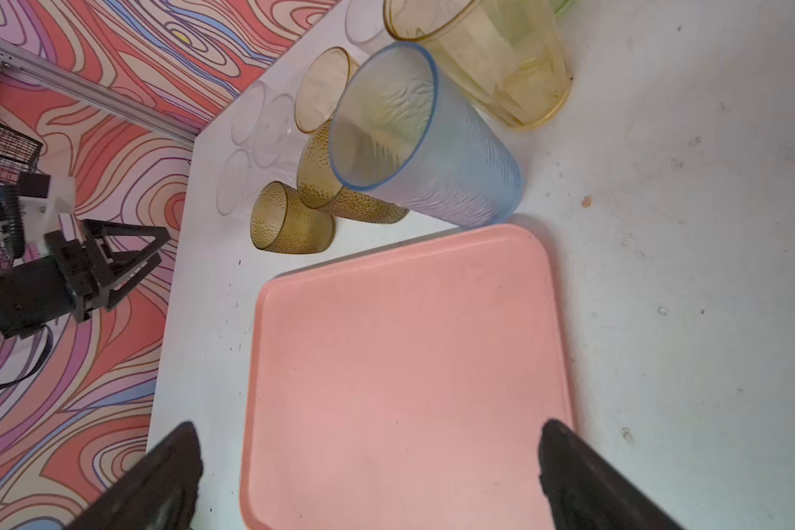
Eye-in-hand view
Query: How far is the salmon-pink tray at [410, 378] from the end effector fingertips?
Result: Distance from the claw tips to the salmon-pink tray is estimated at 23.4 centimetres.
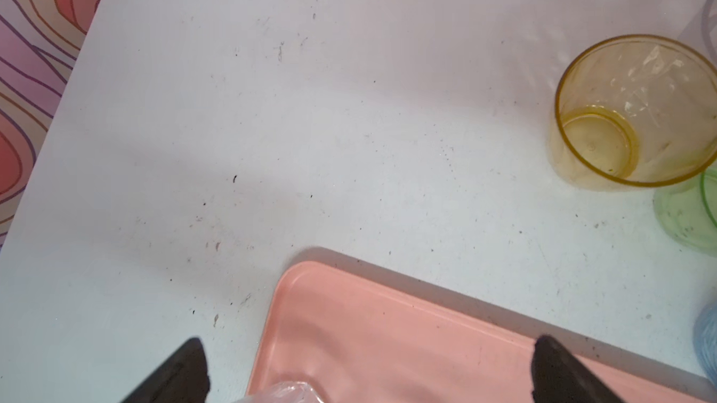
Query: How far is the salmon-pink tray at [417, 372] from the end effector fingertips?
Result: Distance from the claw tips to the salmon-pink tray is estimated at 22.0 centimetres.
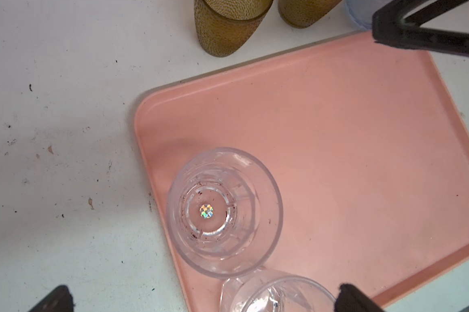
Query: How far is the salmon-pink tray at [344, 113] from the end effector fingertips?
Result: Distance from the claw tips to the salmon-pink tray is estimated at 29.3 centimetres.
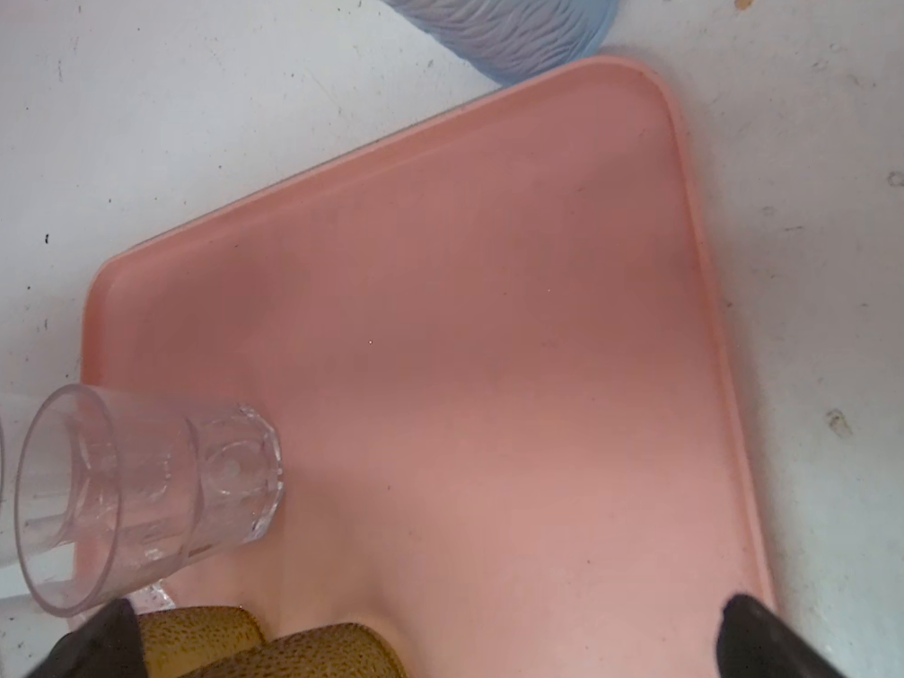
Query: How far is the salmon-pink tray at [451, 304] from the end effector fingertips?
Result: Distance from the claw tips to the salmon-pink tray is estimated at 17.3 centimetres.
